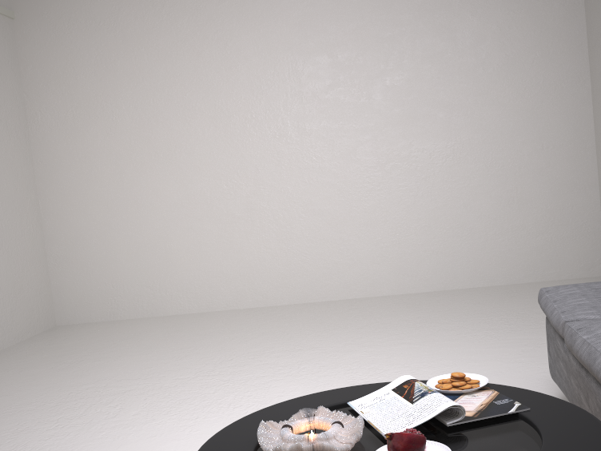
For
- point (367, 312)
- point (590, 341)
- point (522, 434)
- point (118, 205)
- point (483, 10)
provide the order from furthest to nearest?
point (118, 205) > point (483, 10) > point (367, 312) > point (590, 341) > point (522, 434)

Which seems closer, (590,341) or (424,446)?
(424,446)

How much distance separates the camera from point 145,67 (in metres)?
6.52

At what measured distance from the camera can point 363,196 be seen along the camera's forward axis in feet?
20.8

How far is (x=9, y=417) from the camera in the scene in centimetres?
378

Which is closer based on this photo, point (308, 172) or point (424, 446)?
point (424, 446)

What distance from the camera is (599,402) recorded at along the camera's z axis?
7.29 ft

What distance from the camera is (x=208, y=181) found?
652 cm

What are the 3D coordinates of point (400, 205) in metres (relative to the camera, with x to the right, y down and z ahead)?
(0.89, -0.18, 6.31)

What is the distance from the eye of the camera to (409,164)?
20.6 ft

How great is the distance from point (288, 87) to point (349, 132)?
0.68 metres

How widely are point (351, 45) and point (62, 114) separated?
2.75m

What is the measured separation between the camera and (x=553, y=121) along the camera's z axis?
20.0 feet

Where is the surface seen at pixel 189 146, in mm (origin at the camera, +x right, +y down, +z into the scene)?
(-1025, -722, 6518)

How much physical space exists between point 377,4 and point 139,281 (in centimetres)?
332

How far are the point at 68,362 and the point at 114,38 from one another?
10.1ft

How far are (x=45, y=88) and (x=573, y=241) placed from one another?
4.98m

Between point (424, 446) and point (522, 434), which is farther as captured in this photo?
point (522, 434)

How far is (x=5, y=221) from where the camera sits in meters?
6.12

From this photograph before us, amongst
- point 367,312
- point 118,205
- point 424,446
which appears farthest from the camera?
point 118,205

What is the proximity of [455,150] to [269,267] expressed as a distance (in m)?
1.95

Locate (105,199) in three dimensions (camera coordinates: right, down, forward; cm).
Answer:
(-183, -24, 665)

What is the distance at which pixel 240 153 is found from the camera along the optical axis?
21.2 feet
